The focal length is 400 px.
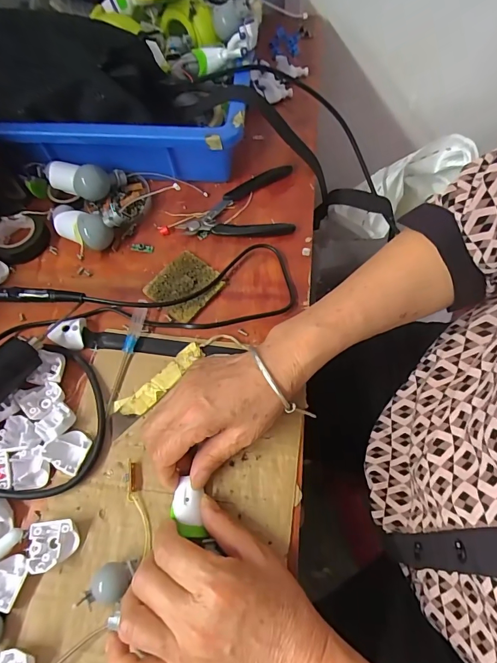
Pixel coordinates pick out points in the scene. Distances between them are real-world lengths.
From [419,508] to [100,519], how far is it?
0.827 ft

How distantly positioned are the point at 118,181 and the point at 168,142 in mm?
85

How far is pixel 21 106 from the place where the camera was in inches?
16.20

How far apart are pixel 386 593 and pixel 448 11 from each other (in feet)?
2.677

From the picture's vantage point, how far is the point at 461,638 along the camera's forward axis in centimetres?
25.9

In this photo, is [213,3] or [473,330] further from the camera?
[213,3]

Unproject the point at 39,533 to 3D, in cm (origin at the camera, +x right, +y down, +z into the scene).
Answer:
(-15.6, 15.1, 30.2)

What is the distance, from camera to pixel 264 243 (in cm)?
42.5

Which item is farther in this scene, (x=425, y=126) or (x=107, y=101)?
(x=425, y=126)

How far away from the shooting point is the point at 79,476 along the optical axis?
32.5 cm

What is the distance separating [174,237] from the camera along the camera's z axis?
1.440 feet

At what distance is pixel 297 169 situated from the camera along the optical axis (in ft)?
1.528

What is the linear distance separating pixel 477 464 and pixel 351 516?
647mm

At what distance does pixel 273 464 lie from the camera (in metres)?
0.330

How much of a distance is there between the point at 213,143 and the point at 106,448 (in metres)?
0.301

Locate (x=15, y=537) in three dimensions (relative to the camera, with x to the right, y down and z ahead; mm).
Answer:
(-174, 154, 303)

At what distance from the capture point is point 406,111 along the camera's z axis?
2.571ft

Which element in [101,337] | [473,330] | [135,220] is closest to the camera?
[473,330]

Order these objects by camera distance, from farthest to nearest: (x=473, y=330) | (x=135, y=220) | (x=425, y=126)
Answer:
(x=425, y=126), (x=135, y=220), (x=473, y=330)

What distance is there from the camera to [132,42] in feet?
1.354

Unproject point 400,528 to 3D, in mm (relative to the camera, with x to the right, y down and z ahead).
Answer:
(127, 166, 340)

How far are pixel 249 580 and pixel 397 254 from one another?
0.255 meters

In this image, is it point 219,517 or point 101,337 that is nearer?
point 219,517
